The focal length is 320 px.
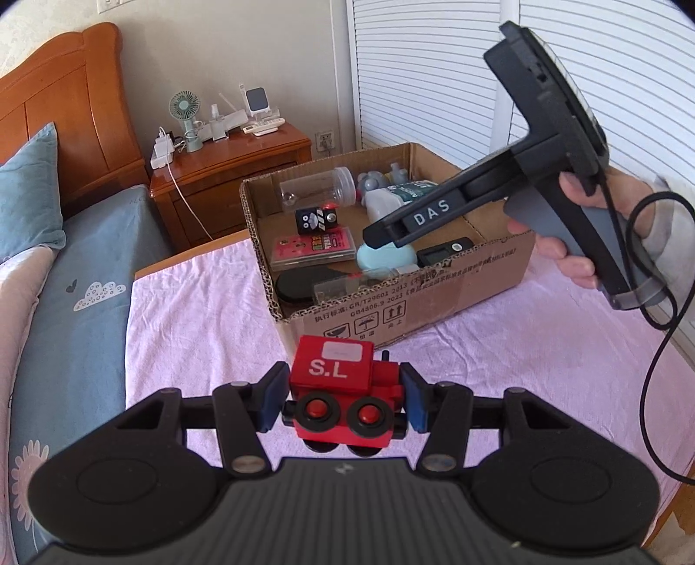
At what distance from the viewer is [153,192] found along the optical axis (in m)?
0.73

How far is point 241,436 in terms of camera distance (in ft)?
0.23

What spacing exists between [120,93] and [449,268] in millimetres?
1032

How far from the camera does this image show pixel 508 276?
28.9cm

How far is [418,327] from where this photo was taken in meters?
0.28

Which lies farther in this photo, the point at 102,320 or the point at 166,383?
the point at 102,320

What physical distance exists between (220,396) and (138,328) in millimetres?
298

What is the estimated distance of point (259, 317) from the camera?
0.32 meters

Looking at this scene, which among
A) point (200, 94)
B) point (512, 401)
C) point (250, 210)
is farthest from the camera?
point (200, 94)

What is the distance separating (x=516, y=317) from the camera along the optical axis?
0.29 meters

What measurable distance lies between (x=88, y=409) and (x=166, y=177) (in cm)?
67.0

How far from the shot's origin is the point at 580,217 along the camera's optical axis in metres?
0.14

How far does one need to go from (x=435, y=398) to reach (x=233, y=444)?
67 millimetres

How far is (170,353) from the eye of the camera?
0.29 metres

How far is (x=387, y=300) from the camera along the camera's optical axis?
237mm

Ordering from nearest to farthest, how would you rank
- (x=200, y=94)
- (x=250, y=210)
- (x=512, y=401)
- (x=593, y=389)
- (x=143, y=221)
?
1. (x=512, y=401)
2. (x=593, y=389)
3. (x=250, y=210)
4. (x=143, y=221)
5. (x=200, y=94)

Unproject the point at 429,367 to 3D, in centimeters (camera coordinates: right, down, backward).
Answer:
(7.2, 6.4, -26.2)

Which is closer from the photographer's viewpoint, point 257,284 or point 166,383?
point 166,383

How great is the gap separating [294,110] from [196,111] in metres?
0.44

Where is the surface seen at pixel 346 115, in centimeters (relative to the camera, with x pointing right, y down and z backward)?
(1.3, -74.4, -122.2)

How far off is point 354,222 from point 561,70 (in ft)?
1.02

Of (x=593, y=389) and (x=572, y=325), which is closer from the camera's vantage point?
(x=593, y=389)

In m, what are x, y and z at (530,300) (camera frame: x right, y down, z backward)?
(0.196, 0.008, -0.301)
